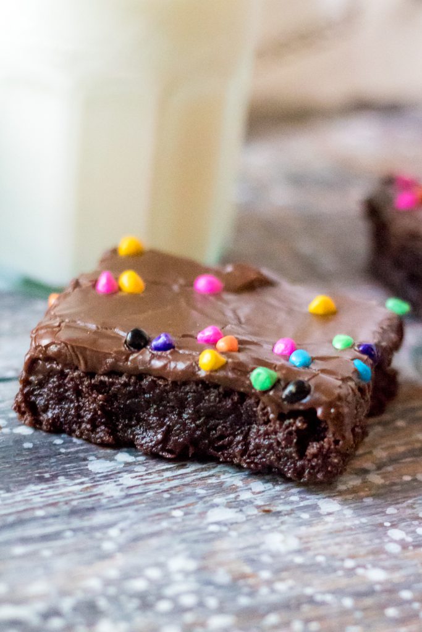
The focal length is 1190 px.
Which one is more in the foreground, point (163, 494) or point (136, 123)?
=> point (163, 494)
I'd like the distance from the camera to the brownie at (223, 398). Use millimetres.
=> about 199mm
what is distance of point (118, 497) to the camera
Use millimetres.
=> about 194mm
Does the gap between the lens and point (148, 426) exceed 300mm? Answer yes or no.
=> no
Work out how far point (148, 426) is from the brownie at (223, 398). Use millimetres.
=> about 15mm
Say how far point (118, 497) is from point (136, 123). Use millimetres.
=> about 87mm
